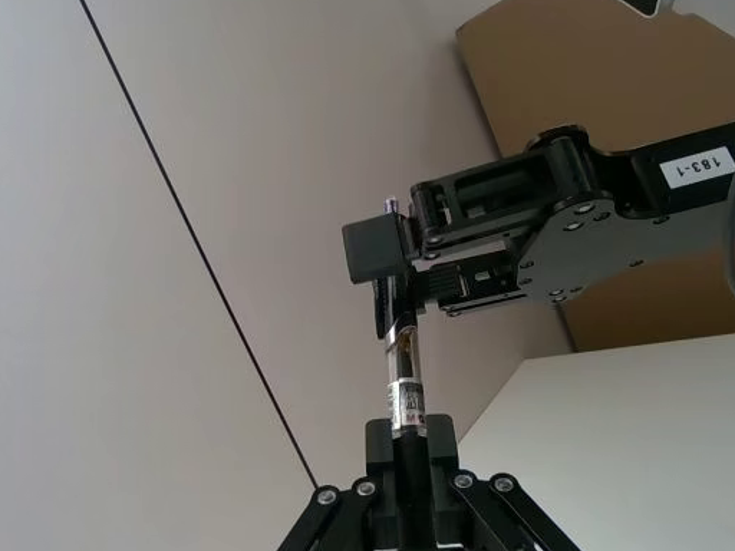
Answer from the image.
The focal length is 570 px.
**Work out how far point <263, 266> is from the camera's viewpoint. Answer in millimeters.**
563 mm from the camera.

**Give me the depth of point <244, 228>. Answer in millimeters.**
555 mm.

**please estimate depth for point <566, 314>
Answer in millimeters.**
It's about 924 mm away.

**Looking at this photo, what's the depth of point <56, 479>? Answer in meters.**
That's 0.403 m.

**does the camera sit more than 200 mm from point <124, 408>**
yes

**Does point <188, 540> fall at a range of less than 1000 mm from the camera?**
yes

